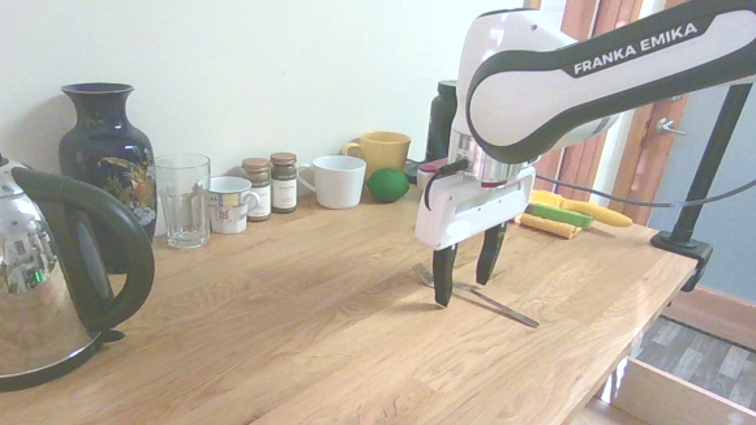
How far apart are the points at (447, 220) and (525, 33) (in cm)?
20.9
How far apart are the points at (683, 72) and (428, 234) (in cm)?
28.8
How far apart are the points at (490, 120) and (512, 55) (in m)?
0.056
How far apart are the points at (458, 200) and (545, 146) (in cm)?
15.4
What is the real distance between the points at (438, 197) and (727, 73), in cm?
27.7
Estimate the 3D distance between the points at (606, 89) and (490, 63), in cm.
10.3
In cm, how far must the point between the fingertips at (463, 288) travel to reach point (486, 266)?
4.7
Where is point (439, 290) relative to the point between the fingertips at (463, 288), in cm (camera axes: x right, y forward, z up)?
-3.9, -3.5, 0.2
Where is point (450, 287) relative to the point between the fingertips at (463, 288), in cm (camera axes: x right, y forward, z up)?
-2.8, -4.7, 0.6
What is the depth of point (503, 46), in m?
0.524
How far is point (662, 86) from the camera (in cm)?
36.6
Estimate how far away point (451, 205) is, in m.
0.573
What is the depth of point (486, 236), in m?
0.693
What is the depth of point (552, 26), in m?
0.512
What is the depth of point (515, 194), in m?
0.663
